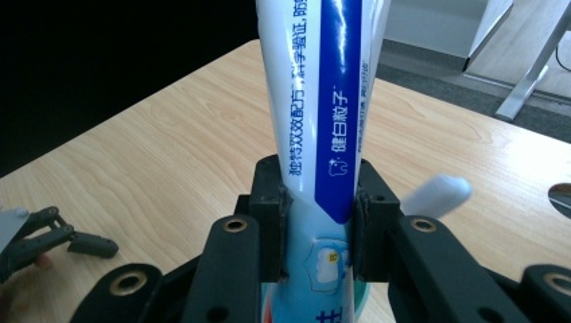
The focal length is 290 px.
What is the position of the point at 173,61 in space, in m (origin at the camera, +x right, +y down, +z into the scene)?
(-0.291, -0.260, 0.759)

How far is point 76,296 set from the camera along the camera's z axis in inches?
10.70

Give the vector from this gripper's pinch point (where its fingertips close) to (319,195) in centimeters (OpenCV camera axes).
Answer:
(0.0, 0.3, -3.5)

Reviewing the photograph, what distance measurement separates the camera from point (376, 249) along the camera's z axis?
0.08 meters

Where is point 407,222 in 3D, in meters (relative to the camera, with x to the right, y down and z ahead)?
(0.030, 0.015, 0.072)

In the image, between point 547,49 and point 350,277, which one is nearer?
point 350,277

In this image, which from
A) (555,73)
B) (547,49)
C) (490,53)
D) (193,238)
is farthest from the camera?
(490,53)

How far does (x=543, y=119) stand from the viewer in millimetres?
1184

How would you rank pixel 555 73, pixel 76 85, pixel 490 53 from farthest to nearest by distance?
pixel 490 53 → pixel 555 73 → pixel 76 85

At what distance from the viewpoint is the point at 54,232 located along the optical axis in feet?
0.85

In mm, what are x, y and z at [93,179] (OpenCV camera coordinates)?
(-245, 24, 373)

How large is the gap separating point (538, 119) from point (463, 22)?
516 millimetres

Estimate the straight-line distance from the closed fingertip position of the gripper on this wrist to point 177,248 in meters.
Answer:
0.23

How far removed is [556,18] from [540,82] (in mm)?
698

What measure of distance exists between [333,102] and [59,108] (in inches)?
28.76

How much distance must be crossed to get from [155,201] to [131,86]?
0.48 meters

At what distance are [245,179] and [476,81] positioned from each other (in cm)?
147.3

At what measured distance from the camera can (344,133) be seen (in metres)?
0.07

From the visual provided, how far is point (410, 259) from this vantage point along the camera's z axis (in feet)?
0.21

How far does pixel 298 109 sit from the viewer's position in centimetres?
7.4

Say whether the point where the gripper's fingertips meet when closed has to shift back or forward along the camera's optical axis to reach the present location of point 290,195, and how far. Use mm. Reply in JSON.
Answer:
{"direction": "back", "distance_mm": 32}

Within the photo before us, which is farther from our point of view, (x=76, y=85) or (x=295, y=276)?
(x=76, y=85)

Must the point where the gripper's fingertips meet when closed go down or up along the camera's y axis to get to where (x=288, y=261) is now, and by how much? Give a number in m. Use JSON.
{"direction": "down", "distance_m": 0.021}

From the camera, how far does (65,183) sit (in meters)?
0.37

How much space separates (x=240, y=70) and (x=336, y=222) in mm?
480

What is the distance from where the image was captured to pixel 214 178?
352 mm
